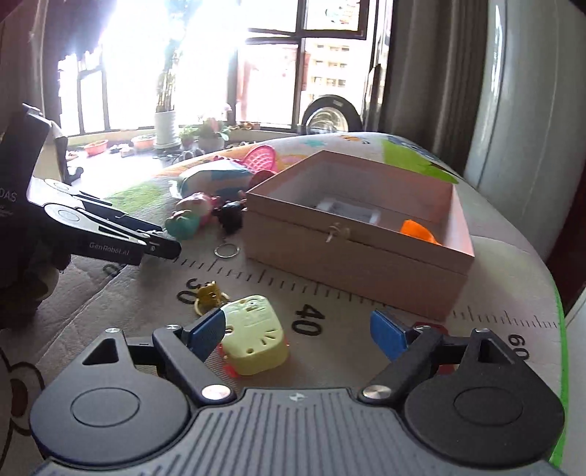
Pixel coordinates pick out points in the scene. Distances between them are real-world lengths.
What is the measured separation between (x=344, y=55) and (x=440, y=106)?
73.80 inches

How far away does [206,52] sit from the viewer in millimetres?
2168

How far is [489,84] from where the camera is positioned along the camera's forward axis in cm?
46.6

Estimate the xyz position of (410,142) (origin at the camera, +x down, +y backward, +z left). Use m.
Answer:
(-0.292, -0.676, -0.315)

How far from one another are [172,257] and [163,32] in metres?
3.21

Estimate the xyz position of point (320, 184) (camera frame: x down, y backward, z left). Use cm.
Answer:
(-8.9, -38.1, -3.3)

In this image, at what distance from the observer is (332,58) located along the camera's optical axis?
2.04 meters

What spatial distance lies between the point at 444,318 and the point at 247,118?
283.4 centimetres

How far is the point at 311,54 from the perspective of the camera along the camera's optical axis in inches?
81.53

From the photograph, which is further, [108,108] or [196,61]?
[108,108]

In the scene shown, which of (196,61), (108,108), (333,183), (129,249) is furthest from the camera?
(108,108)

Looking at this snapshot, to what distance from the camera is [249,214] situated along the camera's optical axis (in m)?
0.23

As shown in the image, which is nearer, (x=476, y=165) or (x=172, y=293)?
(x=172, y=293)

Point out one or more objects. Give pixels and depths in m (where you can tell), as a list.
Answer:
- printed ruler [311,318]: 0.207 m
- yellow toy [255,335]: 0.154 m
- white tray [348,209]
- gold charm [208,296]: 0.196 m
- pink open box [359,252]: 0.203 m

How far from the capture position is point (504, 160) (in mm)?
463

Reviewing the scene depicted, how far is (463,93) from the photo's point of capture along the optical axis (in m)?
0.58

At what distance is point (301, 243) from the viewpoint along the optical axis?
22.3cm

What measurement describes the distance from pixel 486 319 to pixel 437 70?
76.6cm
